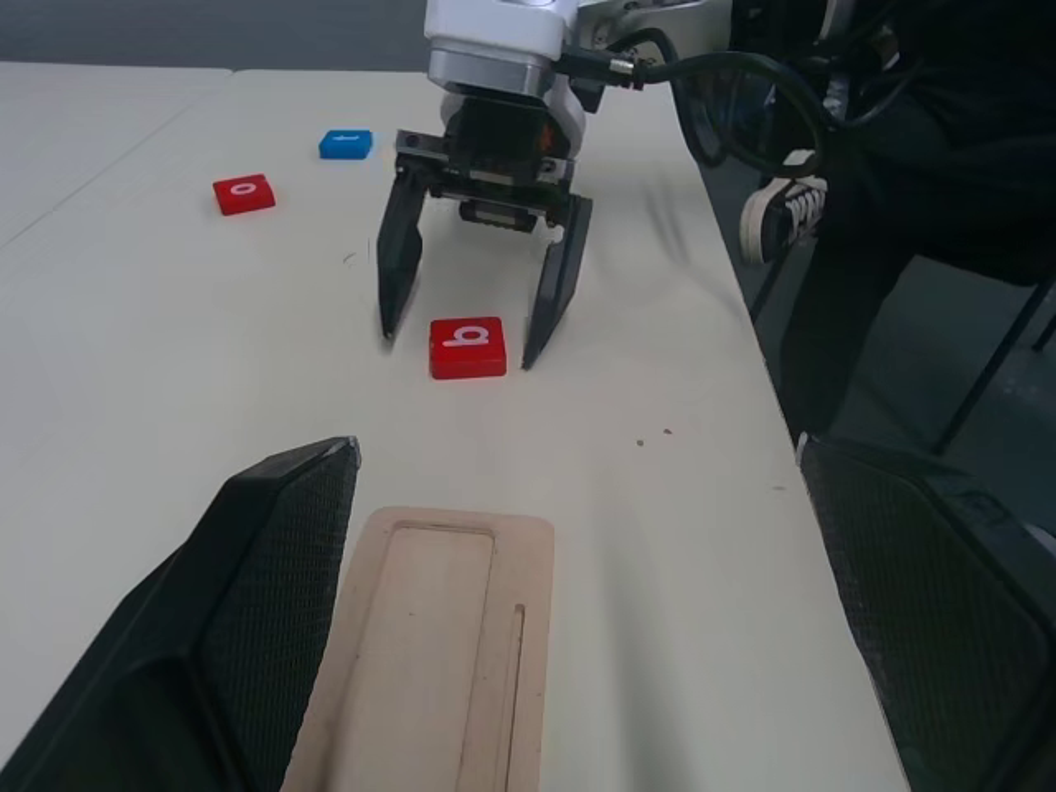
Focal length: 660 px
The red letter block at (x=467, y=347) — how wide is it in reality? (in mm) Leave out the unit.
30
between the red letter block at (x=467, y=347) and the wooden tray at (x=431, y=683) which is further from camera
red letter block
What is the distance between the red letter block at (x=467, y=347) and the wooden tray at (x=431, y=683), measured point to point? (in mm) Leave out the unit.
138
